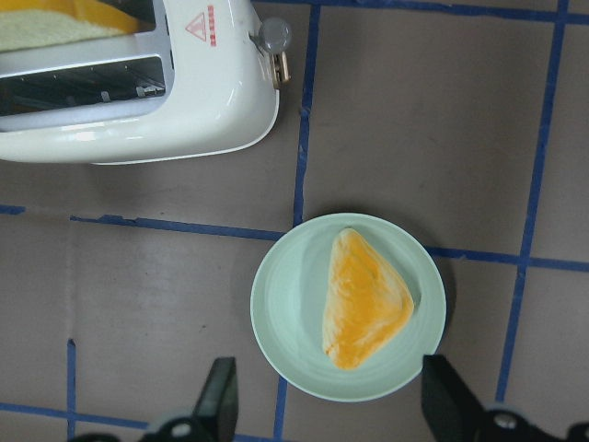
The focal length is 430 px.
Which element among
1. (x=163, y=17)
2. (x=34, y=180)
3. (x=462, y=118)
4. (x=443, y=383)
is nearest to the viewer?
(x=443, y=383)

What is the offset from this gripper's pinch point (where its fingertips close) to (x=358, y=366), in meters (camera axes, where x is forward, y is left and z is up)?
(0.304, -0.053, -0.102)

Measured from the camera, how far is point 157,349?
48.2cm

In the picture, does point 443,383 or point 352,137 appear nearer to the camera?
point 443,383

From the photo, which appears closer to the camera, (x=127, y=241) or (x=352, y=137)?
(x=352, y=137)

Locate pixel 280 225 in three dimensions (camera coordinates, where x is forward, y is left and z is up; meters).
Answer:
(0.454, 0.021, -0.007)

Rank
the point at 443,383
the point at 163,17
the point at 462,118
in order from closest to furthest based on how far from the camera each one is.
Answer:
the point at 443,383 → the point at 163,17 → the point at 462,118

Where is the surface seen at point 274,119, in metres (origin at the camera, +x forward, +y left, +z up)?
(0.421, 0.025, 0.098)

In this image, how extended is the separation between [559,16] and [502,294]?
28.1cm

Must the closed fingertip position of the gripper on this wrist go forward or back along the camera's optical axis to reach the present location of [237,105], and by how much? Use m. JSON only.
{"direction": "forward", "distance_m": 0.131}

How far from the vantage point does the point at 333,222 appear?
0.436 m

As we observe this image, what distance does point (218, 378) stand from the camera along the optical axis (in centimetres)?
13.4

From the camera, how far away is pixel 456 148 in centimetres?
43.2

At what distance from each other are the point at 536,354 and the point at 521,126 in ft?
0.798

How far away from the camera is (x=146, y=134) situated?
0.289 metres

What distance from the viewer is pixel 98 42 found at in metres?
0.283

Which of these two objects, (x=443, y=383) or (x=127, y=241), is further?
(x=127, y=241)

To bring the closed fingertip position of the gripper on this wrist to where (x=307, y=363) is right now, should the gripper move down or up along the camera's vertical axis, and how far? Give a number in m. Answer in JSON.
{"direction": "down", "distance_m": 0.099}

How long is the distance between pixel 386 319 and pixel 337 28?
0.961 feet

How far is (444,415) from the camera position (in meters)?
0.129

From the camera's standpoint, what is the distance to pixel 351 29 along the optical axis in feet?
1.387

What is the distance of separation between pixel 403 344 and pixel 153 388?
288 mm

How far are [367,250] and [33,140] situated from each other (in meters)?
0.295

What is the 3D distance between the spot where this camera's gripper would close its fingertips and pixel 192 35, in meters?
0.227

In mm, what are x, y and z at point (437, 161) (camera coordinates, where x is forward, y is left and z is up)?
(435, -141, 58)

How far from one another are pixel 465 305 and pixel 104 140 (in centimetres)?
37.9

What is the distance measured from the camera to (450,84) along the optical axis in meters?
0.424
